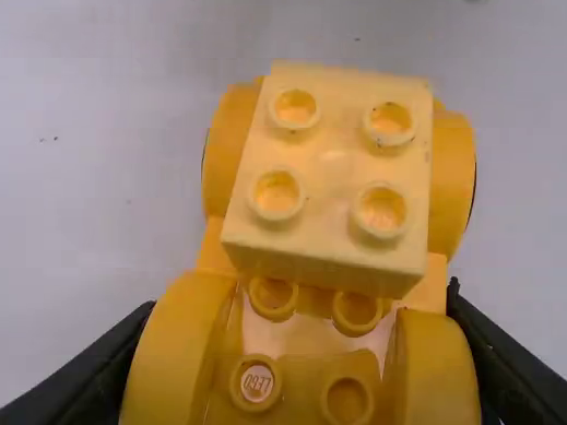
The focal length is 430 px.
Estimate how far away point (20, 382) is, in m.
0.095
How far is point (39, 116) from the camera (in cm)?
12.9
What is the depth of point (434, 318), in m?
0.078
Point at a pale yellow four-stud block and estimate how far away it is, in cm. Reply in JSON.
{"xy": [335, 175], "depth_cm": 7.4}
